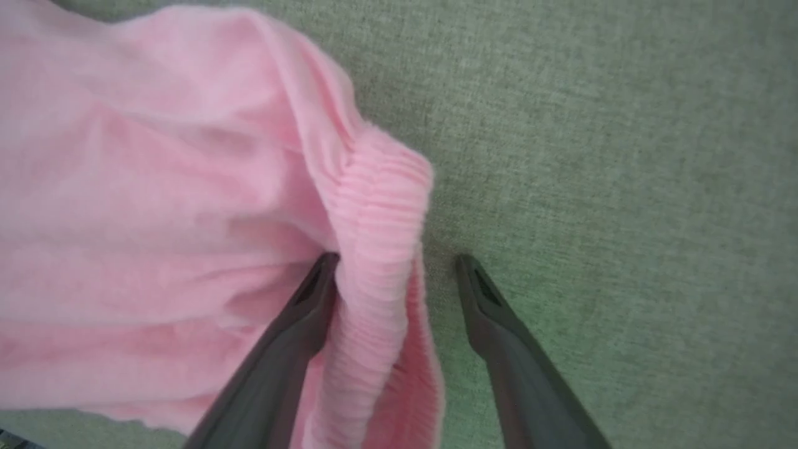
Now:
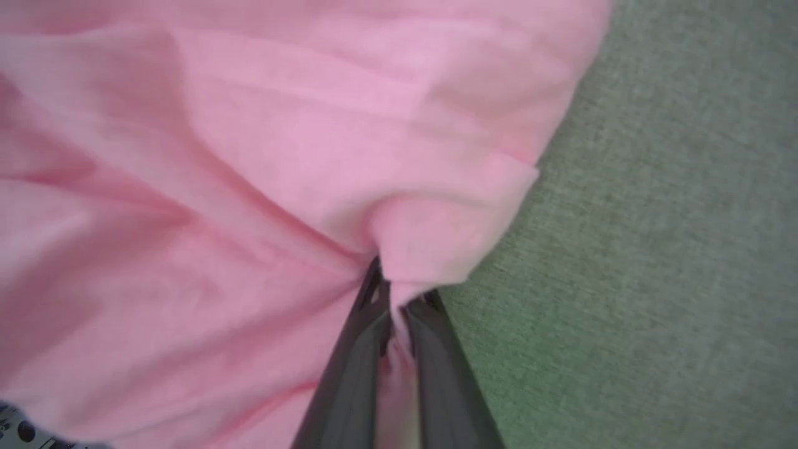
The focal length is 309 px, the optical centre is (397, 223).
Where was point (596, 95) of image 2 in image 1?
[420, 76]
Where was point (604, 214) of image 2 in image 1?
[445, 196]
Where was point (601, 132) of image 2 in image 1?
[430, 113]
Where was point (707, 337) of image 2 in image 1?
[575, 302]
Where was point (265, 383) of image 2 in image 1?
[166, 393]
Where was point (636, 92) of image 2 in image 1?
[463, 64]
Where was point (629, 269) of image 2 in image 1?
[480, 245]
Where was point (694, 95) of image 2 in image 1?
[529, 55]
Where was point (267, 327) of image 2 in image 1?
[157, 344]
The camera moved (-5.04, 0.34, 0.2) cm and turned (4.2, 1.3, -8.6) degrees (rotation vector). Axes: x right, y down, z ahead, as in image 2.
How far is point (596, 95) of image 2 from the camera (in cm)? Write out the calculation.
In image 1: (420, 76)
Lens distortion: small
Corrected for the turn = (420, 76) rotated by (-4.2, -1.3, 8.6) degrees = (432, 107)
Shift in x = 432 − 596 = -164 px
Pixels from centre = 432 − 397 = 35 px
Depth = (focal length × move right − pixels from centre × move ahead) / shift = (309 × (-5.04) − 35 × 0.2) / (-164) = (-1557.36 − 7) / (-164) = -1564.36 / (-164) = 9.5 cm
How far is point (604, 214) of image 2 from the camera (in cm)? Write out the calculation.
In image 1: (445, 196)
Lens distortion: small
Corrected for the turn = (445, 196) rotated by (-4.2, -1.3, 8.6) degrees = (440, 226)
Shift in x = 440 − 604 = -164 px
Pixels from centre = 440 − 397 = 43 px
Depth = (focal length × move right − pixels from centre × move ahead) / shift = (309 × (-5.04) − 43 × 0.2) / (-164) = (-1557.36 − 8.6) / (-164) = -1565.96 / (-164) = 9.5 cm
